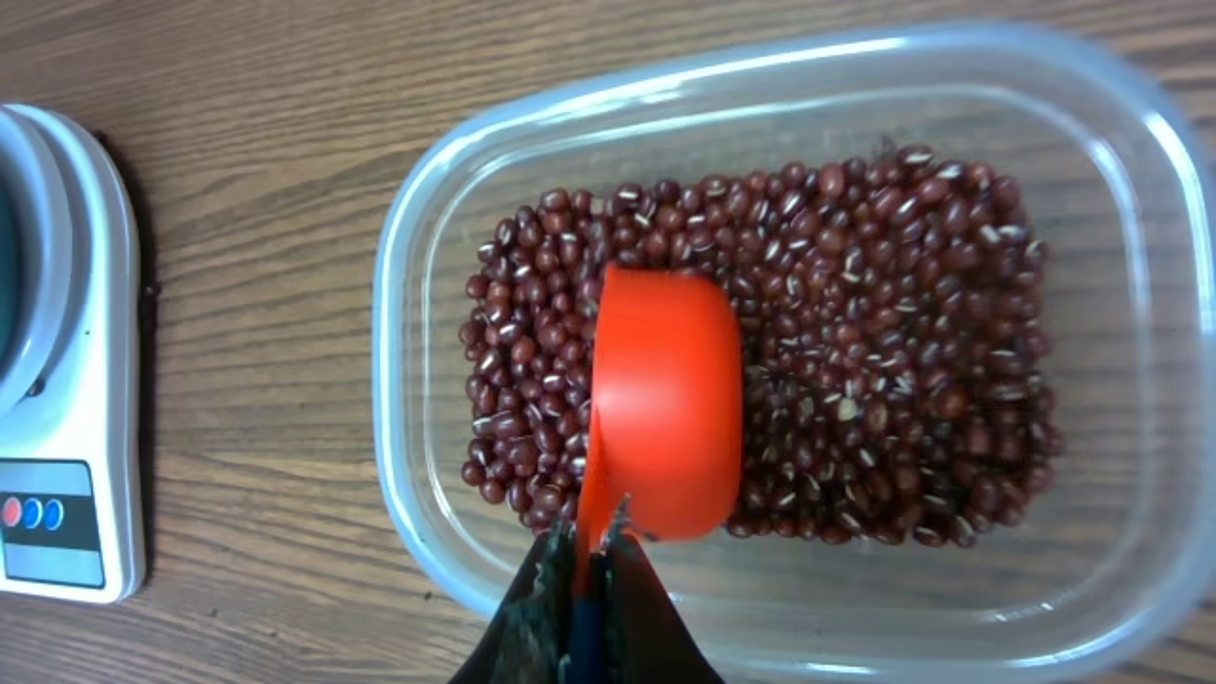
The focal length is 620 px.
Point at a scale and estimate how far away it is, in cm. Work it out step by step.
Location: (69, 354)
Opposite edges: (72, 122), (72, 599)
Span in pixels = 599 - 122 = 477 px
Physical span: about 20.7 cm
Depth = focal length * physical span / span in pixels = 620 * 20.7 / 477 = 26.9 cm
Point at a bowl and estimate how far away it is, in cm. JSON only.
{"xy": [1028, 608], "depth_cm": 16.0}
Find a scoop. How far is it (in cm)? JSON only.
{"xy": [665, 449], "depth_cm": 12.0}
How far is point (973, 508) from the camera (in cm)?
13.3
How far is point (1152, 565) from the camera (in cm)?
15.2
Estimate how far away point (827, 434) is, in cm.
15.1
